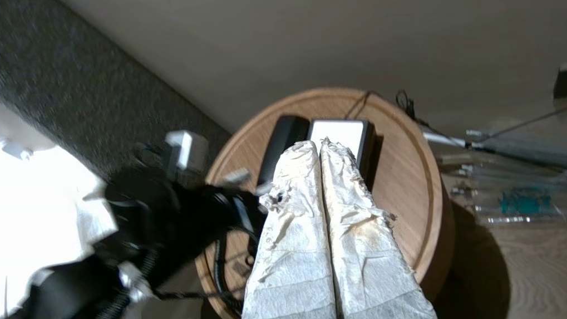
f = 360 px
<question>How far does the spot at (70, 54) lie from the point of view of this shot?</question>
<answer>The spot at (70, 54) sits about 60 cm away.</answer>
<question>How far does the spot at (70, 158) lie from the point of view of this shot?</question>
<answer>The spot at (70, 158) sits about 68 cm away.</answer>
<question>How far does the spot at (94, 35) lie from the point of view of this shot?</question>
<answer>The spot at (94, 35) sits about 64 cm away.</answer>
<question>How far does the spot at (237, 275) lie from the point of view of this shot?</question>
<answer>The spot at (237, 275) sits about 54 cm away.</answer>
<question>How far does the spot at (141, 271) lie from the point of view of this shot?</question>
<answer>The spot at (141, 271) sits about 32 cm away.</answer>
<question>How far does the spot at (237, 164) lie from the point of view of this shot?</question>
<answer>The spot at (237, 164) sits about 63 cm away.</answer>
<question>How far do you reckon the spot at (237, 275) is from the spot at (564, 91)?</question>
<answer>67 cm or so.</answer>
